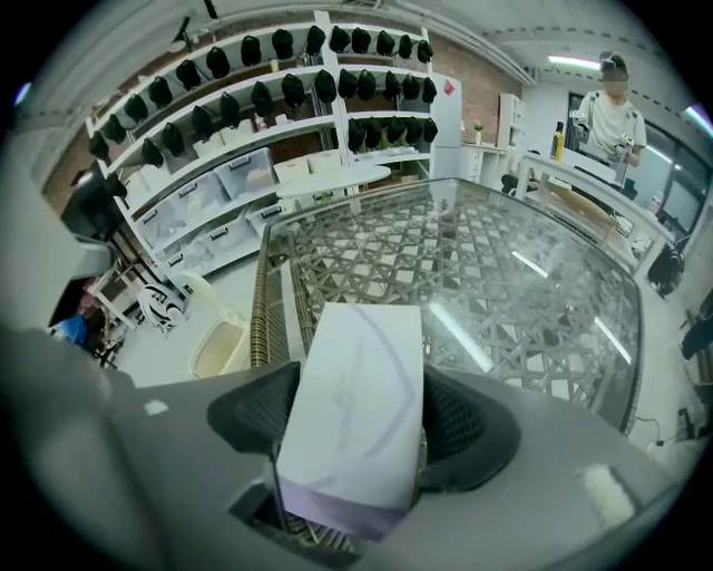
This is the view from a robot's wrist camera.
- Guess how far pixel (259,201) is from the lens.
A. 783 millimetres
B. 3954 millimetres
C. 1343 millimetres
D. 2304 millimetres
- C. 1343 millimetres
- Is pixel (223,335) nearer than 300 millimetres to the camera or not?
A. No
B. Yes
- A. No
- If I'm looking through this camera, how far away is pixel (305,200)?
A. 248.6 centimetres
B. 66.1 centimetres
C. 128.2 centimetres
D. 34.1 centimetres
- C. 128.2 centimetres
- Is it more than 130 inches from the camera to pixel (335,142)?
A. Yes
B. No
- B. No
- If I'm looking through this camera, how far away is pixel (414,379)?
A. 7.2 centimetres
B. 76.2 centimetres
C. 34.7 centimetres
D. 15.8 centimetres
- A. 7.2 centimetres
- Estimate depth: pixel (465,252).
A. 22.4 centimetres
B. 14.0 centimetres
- A. 22.4 centimetres
